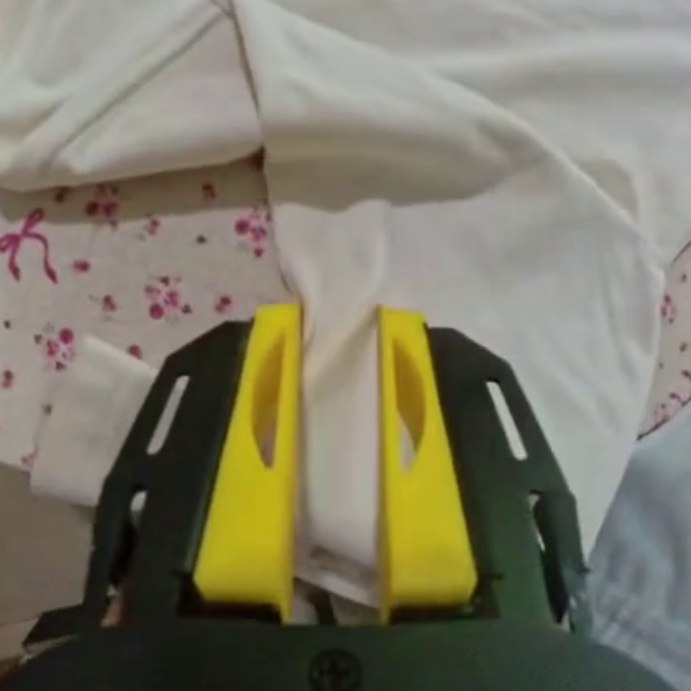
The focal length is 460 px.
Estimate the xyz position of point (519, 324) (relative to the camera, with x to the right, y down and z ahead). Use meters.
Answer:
(0.079, -0.009, 0.202)

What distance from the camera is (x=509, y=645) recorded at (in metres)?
0.050

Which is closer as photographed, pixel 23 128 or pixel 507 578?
pixel 507 578

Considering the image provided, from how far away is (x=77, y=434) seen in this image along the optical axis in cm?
15.7

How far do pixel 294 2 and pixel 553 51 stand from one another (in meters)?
0.139

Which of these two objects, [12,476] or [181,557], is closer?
[181,557]

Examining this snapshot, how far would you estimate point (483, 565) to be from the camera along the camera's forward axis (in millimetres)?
66

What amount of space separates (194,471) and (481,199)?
0.174 m

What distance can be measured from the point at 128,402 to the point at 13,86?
14.8 centimetres

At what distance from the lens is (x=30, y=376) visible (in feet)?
0.503

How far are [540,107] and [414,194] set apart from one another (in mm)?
90

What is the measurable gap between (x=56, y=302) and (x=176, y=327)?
49 mm

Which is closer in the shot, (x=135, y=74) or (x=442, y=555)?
(x=442, y=555)

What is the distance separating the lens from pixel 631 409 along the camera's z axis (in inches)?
8.16

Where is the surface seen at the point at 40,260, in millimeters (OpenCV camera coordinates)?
(-119, -32, 154)

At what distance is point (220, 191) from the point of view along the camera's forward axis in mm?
170

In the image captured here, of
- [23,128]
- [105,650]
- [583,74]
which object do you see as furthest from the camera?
[583,74]

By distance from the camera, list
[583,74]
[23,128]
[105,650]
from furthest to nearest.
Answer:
[583,74] → [23,128] → [105,650]

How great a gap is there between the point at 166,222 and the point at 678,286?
266 mm

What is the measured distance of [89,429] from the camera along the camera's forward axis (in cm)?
15.8

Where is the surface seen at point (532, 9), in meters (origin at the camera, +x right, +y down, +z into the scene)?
(0.106, -0.186, 0.203)

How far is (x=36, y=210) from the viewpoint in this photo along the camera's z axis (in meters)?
0.153

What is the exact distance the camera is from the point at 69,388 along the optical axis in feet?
0.515
